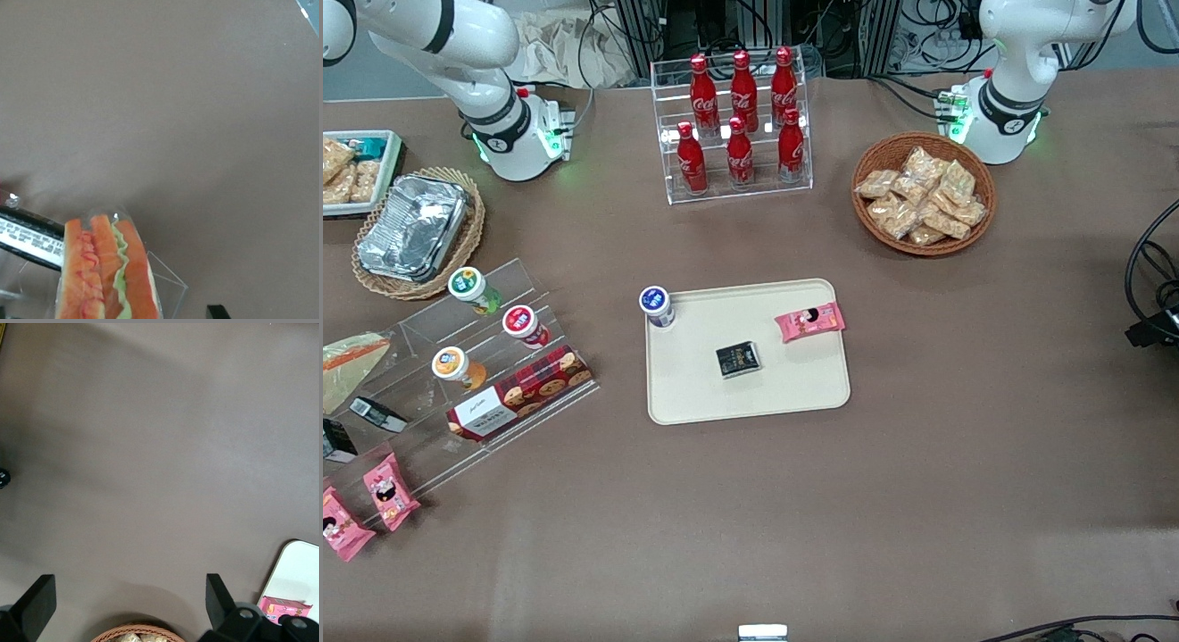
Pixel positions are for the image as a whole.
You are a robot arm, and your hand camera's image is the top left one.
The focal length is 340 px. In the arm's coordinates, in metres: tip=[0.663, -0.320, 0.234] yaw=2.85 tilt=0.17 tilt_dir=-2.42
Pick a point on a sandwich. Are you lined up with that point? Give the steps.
Sandwich: pixel (106, 311)
Where the gripper would land: (109, 305)
Gap right in the image: about -0.001 m
Gap up in the image: about -0.002 m
Image right, in the arm's axes = (cos(yaw), sin(yaw)) = (cos(2.85), sin(2.85)) = (-0.958, 0.287)
Image up, in the arm's axes = (-sin(yaw), cos(yaw)) = (-0.287, -0.958)
Move = gap right * image right + gap up * image up = -0.001 * (-0.958, 0.287) + (-0.002) * (-0.287, -0.958) = (0.002, 0.002) m
Goal = tip + move = (0.663, -0.320) + (0.002, 0.002) = (0.665, -0.318) m
Length of the move = sqrt(0.002^2 + 0.002^2) = 0.003 m
Lined up (within 0.02 m)? 0.003 < 0.02, so yes
